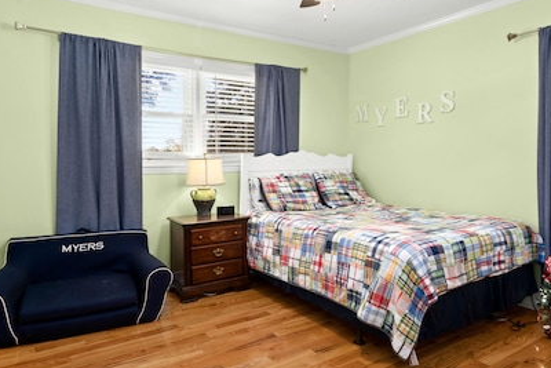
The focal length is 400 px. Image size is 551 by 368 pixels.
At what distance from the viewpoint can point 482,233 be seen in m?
2.82

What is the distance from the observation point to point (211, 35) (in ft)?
13.2

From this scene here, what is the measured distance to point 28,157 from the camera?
10.9ft

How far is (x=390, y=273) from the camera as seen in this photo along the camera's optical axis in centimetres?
240

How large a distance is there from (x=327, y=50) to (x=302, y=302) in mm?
2976

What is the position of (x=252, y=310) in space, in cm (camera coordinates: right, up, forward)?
(-18, -102, 333)

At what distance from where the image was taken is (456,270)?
258cm

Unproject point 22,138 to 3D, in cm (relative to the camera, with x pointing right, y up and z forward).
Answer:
(-202, 37, 328)

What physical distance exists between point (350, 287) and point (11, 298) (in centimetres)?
222

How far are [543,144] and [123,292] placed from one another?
3.38 metres

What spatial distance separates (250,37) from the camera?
425 centimetres

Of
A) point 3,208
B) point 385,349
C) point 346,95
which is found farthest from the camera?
point 346,95

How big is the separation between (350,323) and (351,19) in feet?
9.19

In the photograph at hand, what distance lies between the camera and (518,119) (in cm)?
324

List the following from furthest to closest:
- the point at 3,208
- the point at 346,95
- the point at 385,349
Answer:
the point at 346,95
the point at 3,208
the point at 385,349

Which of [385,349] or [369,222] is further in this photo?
[369,222]

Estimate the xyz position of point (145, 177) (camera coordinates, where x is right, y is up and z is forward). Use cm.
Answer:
(-120, 7, 378)

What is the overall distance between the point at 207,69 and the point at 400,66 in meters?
2.06

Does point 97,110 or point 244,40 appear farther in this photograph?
point 244,40

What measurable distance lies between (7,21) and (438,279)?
12.1ft

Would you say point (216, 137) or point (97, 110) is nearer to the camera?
point (97, 110)

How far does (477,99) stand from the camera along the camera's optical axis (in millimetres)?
3529

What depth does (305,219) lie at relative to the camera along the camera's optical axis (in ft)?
11.3
